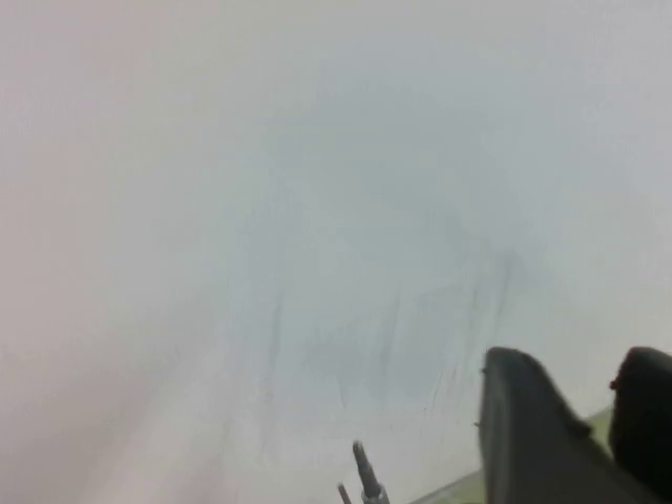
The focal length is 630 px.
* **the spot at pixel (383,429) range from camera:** 376 millimetres.
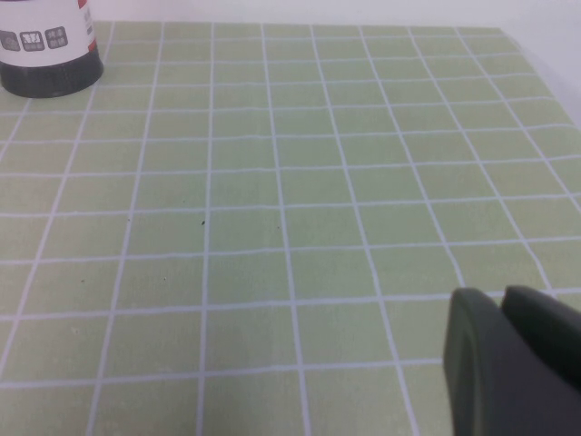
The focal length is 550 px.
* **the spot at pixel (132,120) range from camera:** 440 millimetres.
